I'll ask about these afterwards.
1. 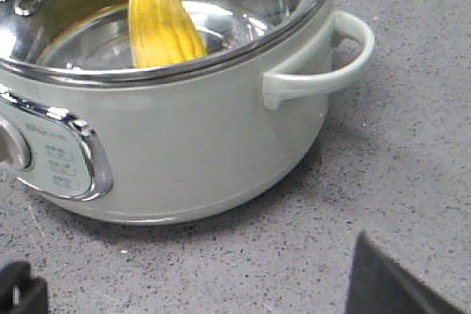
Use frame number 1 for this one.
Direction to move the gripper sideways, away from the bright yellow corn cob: right.
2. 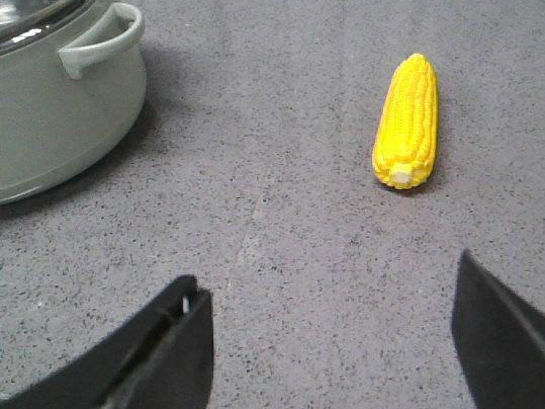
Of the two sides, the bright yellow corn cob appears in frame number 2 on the right.
